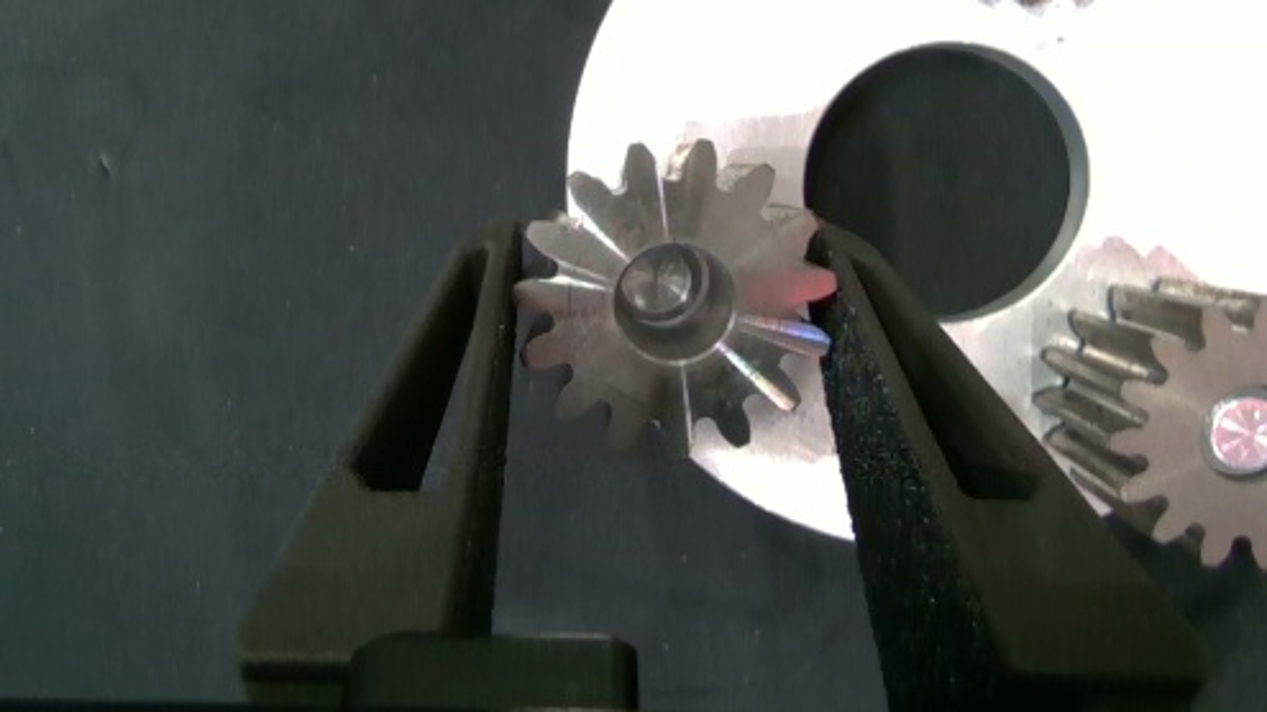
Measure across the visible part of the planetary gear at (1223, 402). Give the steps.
Actual span ≈ 3.9 cm
Opposite edges: (1198, 536), (1245, 292)
Span in the image = √((1245 − 1198)² + (536 − 292)²) = 248 px
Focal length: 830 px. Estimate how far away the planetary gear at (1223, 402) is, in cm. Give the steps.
Depth = focal length × actual span ÷ span in the image = 830 × 3.9 ÷ 248 = 13.1 cm
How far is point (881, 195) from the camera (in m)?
0.159
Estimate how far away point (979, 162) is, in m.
0.158
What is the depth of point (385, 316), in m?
0.169
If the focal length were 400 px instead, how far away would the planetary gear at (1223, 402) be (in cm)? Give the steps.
Depth = focal length × actual span ÷ span in the image = 400 × 3.9 ÷ 248 = 6.3 cm
